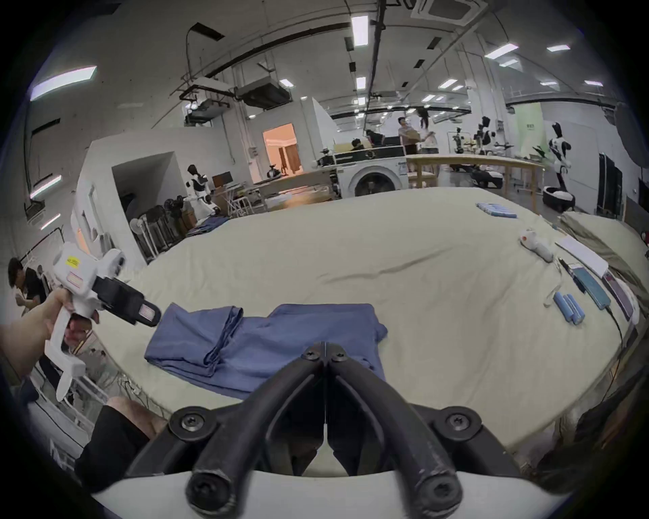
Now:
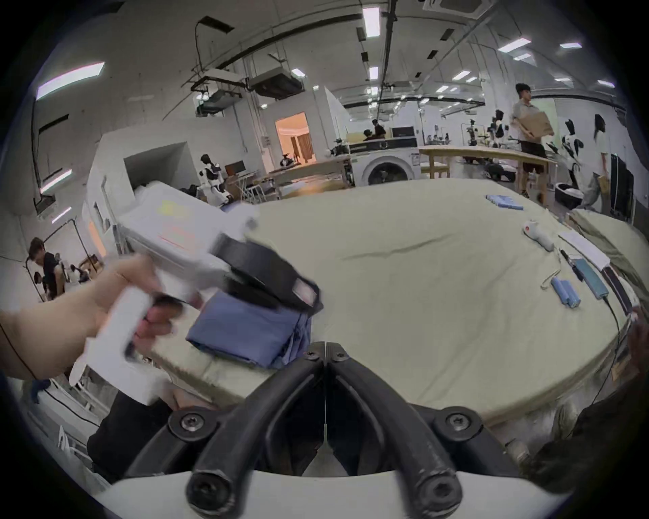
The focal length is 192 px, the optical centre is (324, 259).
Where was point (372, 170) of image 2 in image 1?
[359, 180]
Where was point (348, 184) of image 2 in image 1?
[335, 196]
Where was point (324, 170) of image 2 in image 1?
[311, 181]
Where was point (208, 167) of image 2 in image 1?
[195, 178]
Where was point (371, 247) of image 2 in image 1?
[359, 265]
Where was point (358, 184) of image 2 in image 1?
[345, 195]
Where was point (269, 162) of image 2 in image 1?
[257, 173]
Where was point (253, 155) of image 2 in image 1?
[240, 166]
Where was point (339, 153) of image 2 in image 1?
[326, 163]
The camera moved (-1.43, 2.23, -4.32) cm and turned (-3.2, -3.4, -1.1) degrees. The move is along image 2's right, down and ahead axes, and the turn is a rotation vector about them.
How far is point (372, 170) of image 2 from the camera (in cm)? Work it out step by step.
In image 1: (359, 180)
Lens distortion: too large to triangulate
Depth ≈ 146.7 cm
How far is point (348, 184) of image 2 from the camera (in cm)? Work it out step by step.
In image 1: (335, 196)
Lens distortion: small
Corrected for the turn = (335, 196) rotated by (3.2, 3.4, 1.1) degrees = (348, 184)
Disparity in x = 348 - 348 = 0 px, too small to triangulate
Depth ≈ 190.1 cm
